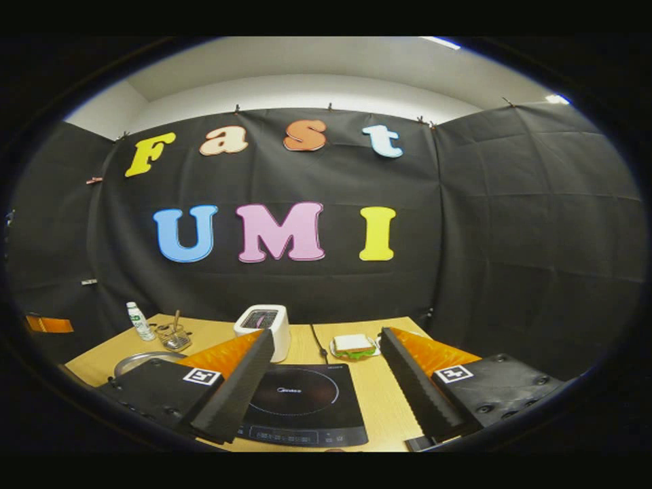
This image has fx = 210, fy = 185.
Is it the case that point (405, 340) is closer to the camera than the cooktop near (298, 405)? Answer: yes
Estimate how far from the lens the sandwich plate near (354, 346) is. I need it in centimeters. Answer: around 50.9 cm
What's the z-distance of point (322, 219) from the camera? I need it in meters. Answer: around 0.815 m
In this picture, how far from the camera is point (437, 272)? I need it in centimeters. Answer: around 90.2 cm
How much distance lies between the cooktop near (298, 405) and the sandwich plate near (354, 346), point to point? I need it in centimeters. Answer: around 28.0 cm
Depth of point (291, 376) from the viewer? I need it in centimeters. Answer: around 37.0 cm
